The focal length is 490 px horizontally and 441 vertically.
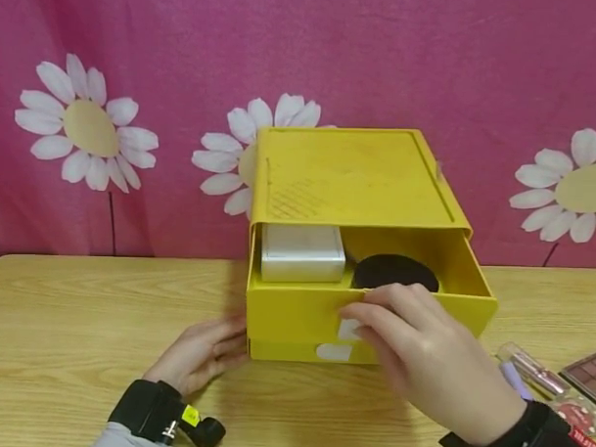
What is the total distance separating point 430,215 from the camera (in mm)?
458

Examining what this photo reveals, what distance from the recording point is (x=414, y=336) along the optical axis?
0.314 m

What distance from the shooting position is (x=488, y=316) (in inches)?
14.76

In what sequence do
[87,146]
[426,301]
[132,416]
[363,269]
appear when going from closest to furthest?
1. [426,301]
2. [132,416]
3. [363,269]
4. [87,146]

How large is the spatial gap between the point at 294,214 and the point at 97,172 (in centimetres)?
33.1

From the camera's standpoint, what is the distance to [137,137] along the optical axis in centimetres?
57.0

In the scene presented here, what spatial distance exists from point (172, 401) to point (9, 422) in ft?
0.603

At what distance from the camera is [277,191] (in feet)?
1.555

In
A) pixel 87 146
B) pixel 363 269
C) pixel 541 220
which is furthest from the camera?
pixel 541 220

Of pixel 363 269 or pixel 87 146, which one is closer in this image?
pixel 363 269

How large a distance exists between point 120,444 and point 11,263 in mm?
407

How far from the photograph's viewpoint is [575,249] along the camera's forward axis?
731 mm

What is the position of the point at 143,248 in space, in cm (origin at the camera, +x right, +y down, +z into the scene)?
(-22.6, 3.9, 69.5)

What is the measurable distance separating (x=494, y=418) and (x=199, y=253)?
498 mm

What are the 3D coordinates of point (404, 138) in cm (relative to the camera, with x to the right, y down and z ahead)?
(11.4, -10.2, 57.4)

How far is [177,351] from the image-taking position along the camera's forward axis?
463 millimetres

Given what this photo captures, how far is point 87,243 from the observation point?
0.693 meters

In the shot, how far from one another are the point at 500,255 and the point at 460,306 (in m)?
0.411

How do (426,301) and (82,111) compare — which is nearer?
(426,301)

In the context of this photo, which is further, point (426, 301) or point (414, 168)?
point (414, 168)

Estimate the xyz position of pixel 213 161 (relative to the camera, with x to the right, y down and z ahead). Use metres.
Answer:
(-0.104, -0.084, 0.603)

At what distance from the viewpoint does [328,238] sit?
1.526 feet

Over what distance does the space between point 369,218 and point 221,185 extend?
24.3 cm
